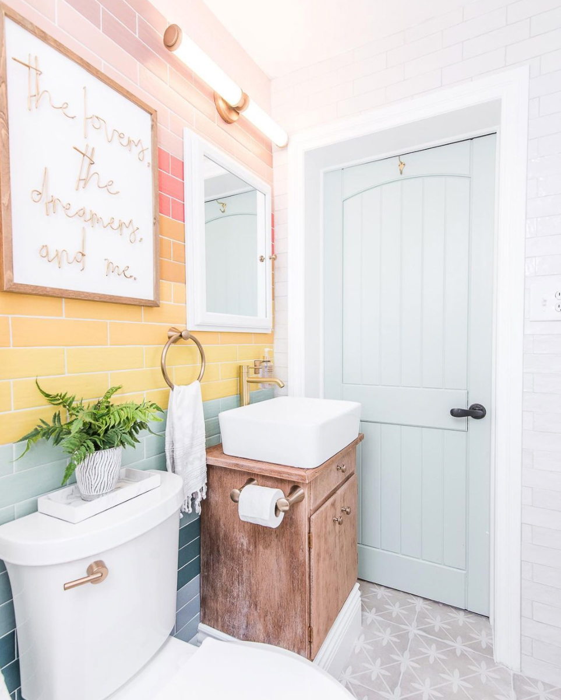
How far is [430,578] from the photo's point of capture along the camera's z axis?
176cm

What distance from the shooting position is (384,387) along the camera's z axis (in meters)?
1.87

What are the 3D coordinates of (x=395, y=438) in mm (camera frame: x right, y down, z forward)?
(542, 417, 1846)

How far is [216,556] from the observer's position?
1.35 m

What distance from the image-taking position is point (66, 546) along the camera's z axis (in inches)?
29.4

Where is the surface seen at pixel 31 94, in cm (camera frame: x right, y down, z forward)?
(-56, -58, 89)

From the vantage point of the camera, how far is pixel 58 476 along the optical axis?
37.7 inches

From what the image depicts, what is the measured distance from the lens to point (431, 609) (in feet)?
5.60

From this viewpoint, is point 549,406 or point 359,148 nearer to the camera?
point 549,406

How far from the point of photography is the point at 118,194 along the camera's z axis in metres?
1.10

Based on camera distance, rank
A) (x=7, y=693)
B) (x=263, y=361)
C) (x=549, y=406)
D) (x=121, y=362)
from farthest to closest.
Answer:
(x=263, y=361) > (x=549, y=406) > (x=121, y=362) > (x=7, y=693)

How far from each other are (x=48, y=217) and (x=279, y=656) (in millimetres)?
1188

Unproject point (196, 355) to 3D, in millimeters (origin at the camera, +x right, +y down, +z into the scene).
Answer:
(-304, 20, 1412)

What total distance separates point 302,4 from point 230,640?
2259mm

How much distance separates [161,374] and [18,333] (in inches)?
17.6

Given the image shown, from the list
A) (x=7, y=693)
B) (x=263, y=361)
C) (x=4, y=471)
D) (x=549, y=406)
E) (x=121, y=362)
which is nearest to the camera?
(x=7, y=693)

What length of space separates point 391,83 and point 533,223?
811 millimetres

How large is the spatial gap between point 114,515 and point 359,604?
3.90 feet

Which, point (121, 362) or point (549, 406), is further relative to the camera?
point (549, 406)

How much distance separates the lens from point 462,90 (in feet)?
4.81

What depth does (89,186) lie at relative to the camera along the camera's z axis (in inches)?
40.1

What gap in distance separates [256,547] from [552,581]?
1.01m

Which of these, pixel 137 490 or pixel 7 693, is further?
pixel 137 490
